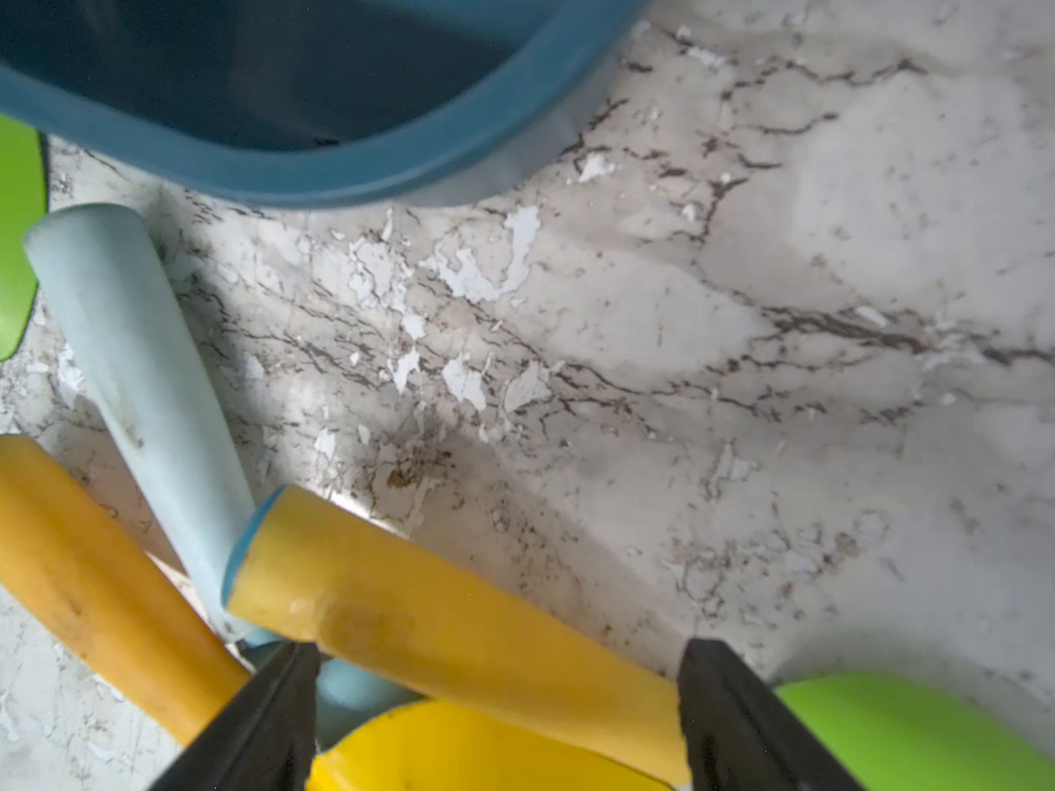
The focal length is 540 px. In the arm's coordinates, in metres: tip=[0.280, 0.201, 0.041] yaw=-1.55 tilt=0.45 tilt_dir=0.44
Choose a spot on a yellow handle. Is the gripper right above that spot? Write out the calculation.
Yellow handle: pixel (445, 637)
Spot straight below the gripper: (502, 638)
Gap right in the image ≈ -0.010 m
Gap up in the image ≈ 0.001 m
Image right, in the arm's axes = (cos(yaw), sin(yaw)) = (cos(-1.55), sin(-1.55)) = (0.021, -1.000)
Image up, in the arm's axes = (-sin(yaw), cos(yaw)) = (1.000, 0.021)
Move = gap right × image right + gap up × image up = -0.010 × (0.021, -1.000) + 0.001 × (1.000, 0.021) = (0.001, 0.010) m
Goal = tip + move = (0.280, 0.201) + (0.001, 0.010) = (0.281, 0.211) m
Distance to move = √(0.001² + 0.010²) = 0.010 m
Lined up (within 0.02 m)? 0.010 < 0.02, so yes
